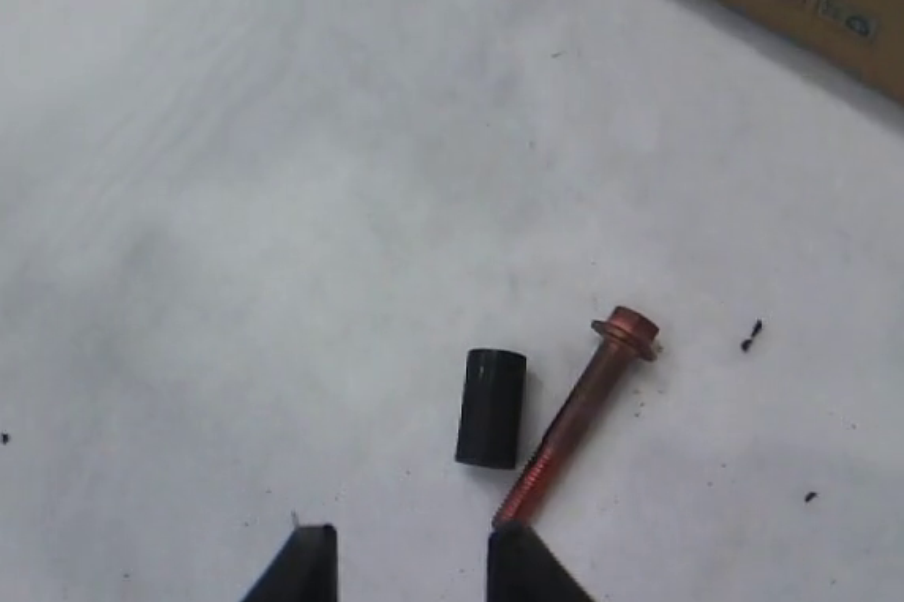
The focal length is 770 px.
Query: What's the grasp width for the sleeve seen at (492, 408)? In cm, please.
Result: 1.8 cm.
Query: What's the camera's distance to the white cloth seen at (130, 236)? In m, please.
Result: 0.275 m.
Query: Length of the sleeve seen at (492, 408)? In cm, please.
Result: 3.4 cm.
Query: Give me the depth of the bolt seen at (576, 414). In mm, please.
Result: 223 mm.
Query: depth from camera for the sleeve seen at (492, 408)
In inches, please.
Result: 8.8 in.
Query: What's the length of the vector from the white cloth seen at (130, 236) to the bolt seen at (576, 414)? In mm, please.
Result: 167 mm.
